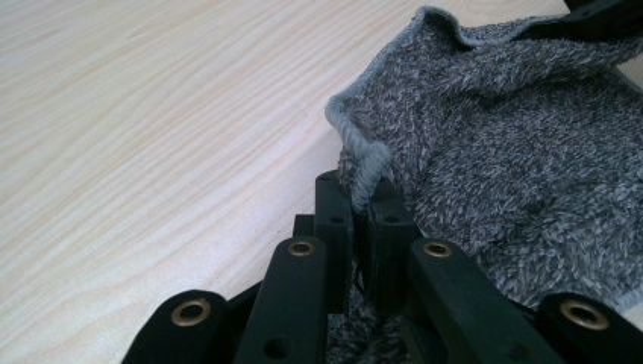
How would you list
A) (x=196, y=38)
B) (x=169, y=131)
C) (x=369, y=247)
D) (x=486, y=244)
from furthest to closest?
(x=196, y=38), (x=169, y=131), (x=486, y=244), (x=369, y=247)

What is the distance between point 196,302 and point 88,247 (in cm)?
14.4

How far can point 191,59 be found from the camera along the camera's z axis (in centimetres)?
23.5

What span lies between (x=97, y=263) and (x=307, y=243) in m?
0.144

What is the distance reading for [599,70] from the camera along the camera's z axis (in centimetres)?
16.9

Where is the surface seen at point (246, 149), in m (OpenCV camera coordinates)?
(-0.044, -0.019, 0.191)

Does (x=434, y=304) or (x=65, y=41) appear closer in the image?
(x=434, y=304)

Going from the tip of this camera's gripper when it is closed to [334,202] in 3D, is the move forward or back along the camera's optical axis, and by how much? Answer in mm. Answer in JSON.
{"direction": "back", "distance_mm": 24}

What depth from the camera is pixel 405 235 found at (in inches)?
3.09

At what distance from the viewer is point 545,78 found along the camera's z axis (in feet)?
0.572

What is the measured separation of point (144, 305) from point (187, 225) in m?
0.041

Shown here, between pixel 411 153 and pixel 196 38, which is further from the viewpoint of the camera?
pixel 196 38

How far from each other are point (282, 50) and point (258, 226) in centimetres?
13.4

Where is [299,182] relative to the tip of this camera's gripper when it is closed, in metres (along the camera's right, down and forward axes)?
(-0.021, -0.007, 0.064)

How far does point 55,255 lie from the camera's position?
0.547 ft

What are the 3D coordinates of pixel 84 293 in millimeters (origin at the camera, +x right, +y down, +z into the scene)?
(-113, 53, 156)

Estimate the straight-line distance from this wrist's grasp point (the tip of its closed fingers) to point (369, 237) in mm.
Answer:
29

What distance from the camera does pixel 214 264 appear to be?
0.519 feet

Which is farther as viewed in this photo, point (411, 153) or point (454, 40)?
point (454, 40)

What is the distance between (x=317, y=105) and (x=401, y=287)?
14.6 cm

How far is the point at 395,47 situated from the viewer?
167 millimetres

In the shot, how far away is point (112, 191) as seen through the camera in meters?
0.184

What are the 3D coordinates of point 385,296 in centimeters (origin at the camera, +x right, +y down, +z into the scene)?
(1.6, 2.8, 8.0)

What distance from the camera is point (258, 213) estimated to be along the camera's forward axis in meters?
0.170

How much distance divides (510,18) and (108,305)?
0.302 meters

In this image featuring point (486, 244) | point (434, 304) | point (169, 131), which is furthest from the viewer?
point (169, 131)

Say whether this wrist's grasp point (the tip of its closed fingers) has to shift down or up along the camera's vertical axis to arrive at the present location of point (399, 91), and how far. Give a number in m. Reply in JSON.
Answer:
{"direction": "up", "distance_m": 0.052}
